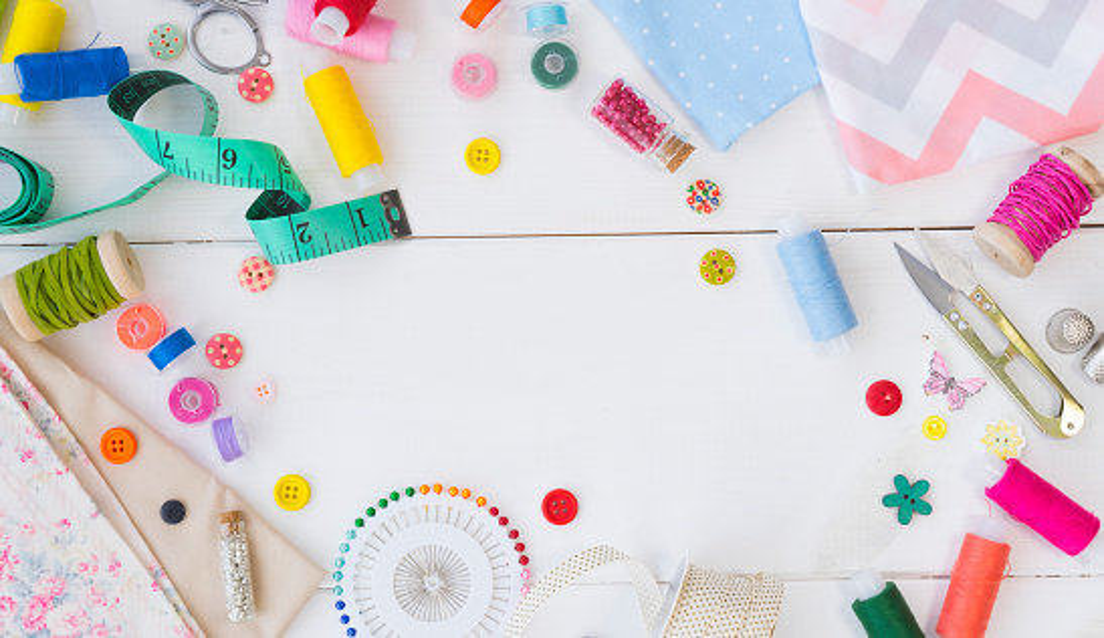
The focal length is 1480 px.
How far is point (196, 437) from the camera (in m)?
0.618
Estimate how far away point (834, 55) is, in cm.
61.1
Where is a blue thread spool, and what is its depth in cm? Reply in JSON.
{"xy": [816, 285], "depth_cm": 60.5}
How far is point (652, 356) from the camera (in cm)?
62.2
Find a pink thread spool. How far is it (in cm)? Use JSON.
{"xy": [1040, 505], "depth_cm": 60.9}
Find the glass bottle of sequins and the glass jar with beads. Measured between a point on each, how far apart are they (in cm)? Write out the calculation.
Glass bottle of sequins: pixel (235, 566), depth ~ 60.5 cm
Glass jar with beads: pixel (640, 124), depth ~ 60.9 cm
Gap across the image ~ 24.7 cm
Depth gap = 60.9 - 60.5 = 0.4 cm
Total distance = sqrt(gap across the image**2 + depth gap**2) = sqrt(24.7**2 + 0.4**2) = 24.7 cm
